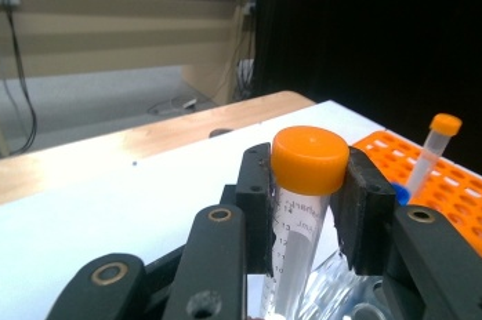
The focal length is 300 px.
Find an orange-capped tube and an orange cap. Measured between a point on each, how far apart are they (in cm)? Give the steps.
Orange-capped tube: pixel (301, 214), depth ≈ 9.3 cm
Orange cap: pixel (446, 123), depth ≈ 25.3 cm
Difference across the image ≈ 14.9 cm
Depth difference = 25.3 − 9.3 = 16.0 cm
Distance = √(difference across the image² + depth difference²) = √(14.9² + 16.0²) = 21.9 cm
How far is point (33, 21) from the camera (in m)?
1.140
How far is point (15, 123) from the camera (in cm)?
127.3
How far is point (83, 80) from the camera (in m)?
1.926
